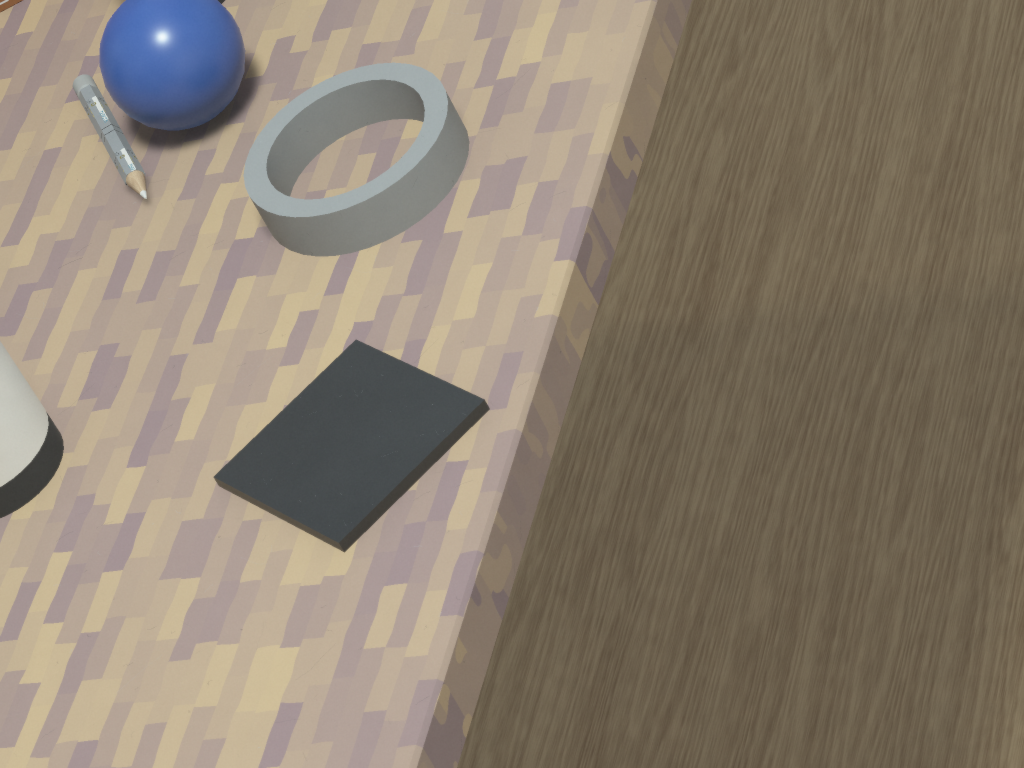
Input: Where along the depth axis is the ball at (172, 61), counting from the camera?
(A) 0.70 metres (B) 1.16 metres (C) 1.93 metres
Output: (C) 1.93 metres
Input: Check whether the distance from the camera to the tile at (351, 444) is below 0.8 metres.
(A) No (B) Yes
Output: (A) No
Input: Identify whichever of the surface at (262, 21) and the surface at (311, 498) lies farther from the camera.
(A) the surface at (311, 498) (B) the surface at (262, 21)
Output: (B) the surface at (262, 21)
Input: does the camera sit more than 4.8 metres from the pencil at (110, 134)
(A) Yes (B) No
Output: (B) No
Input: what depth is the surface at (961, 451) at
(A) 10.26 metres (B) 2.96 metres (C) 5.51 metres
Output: (B) 2.96 metres
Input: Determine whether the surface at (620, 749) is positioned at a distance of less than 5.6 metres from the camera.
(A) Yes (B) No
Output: (A) Yes
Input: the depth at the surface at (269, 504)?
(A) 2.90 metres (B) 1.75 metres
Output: (B) 1.75 metres
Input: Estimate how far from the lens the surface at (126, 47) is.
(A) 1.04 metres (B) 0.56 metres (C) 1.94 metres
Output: (C) 1.94 metres
